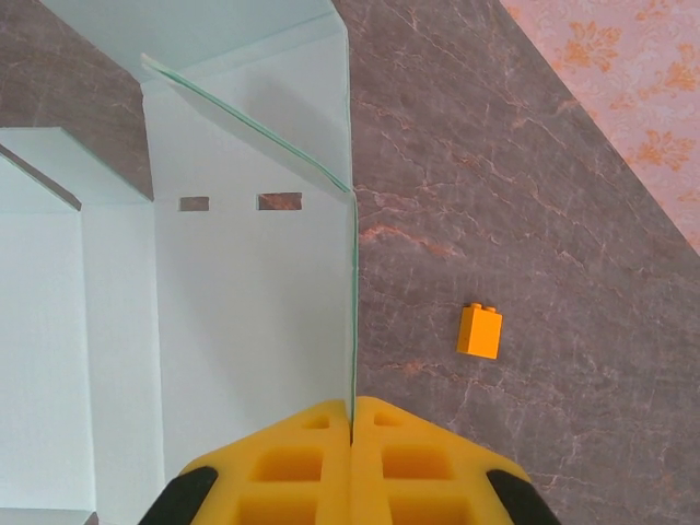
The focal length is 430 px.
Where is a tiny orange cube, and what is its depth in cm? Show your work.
Position in the image: (479, 328)
Edge pixels: (476, 355), (484, 308)
Size in the image = sqrt((484 - 476)^2 + (355 - 308)^2) = 48 px
Physical size ≈ 3.9 cm
Distance = focal length * physical size / size in the image = 430 * 3.9 / 48 = 34.9 cm
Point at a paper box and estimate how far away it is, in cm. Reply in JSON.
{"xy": [173, 323], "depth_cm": 18.2}
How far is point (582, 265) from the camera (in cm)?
44.2
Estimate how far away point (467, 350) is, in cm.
35.5
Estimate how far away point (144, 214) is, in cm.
18.8
